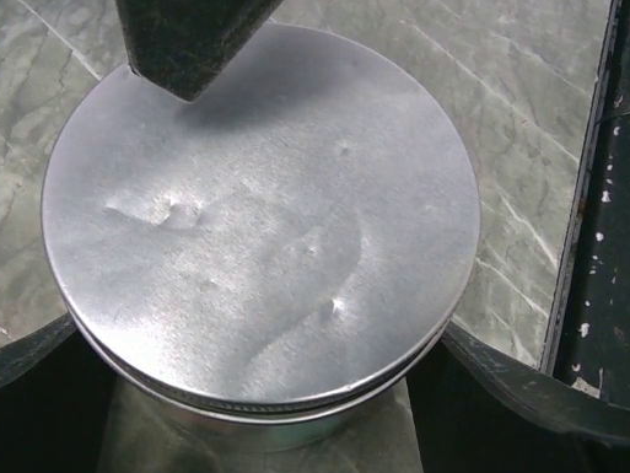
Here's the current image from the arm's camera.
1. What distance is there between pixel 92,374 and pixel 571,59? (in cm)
It comes to 24.5 cm.
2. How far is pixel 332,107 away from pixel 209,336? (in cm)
Somewhere around 5.1 cm.
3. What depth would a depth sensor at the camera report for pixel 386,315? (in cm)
Estimated at 9.0 cm.
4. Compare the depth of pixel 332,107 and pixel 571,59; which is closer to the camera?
Pixel 332,107 is closest.
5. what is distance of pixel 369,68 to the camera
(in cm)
Roughly 11.2 cm.
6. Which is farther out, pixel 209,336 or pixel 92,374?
Pixel 92,374 is deeper.
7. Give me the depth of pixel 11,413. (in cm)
It's roughly 8.2 cm from the lens.
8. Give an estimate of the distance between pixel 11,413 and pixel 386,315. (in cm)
They're about 6.3 cm apart.
